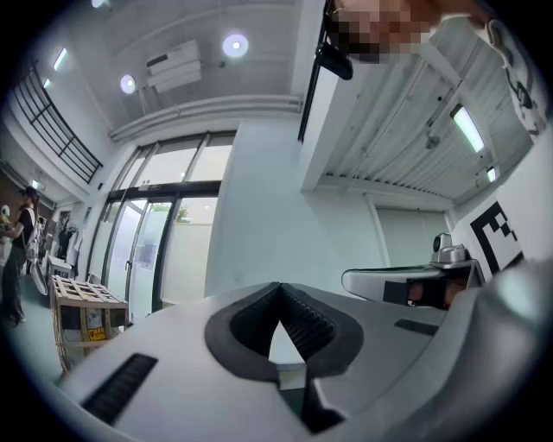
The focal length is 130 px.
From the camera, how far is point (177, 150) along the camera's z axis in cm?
260.1

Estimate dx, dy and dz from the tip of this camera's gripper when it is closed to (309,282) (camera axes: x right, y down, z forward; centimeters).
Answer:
(35.0, 66.5, 126.8)

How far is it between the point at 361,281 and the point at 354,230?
1.882 metres

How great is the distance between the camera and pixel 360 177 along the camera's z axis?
1923 mm

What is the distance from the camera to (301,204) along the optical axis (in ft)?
5.837

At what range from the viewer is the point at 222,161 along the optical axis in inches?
97.42

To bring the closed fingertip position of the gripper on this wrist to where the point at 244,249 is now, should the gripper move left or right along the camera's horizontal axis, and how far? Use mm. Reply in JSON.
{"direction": "left", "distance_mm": 406}

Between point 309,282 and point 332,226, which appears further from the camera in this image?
point 332,226

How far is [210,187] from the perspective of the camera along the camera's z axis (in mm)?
2051

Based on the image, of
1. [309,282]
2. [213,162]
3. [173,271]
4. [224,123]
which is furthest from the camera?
[224,123]

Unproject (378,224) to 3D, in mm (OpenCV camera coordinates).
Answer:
(1565, 82, 1741)

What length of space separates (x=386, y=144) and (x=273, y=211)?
181.9 cm

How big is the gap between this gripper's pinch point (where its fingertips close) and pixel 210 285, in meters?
1.540

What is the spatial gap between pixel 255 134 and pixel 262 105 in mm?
942

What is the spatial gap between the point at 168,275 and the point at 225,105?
369.4cm

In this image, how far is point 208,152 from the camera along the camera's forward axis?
2.586 meters

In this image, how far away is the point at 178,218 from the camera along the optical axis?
1918mm

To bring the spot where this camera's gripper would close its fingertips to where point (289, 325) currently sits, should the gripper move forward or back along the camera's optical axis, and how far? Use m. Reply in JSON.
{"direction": "back", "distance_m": 0.021}

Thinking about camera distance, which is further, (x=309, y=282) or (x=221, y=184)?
(x=221, y=184)

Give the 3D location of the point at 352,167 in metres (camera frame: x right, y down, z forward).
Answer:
(1.125, -0.805, 1.760)

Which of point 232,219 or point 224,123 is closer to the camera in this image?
point 232,219

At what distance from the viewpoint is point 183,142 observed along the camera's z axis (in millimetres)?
2762

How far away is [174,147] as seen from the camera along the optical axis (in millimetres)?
2676

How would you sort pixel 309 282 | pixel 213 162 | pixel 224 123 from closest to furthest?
pixel 309 282 < pixel 213 162 < pixel 224 123

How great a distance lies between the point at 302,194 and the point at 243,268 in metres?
1.268

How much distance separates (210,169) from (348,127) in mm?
2463

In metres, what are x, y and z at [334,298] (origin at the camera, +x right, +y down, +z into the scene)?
(0.038, 0.052, 0.075)
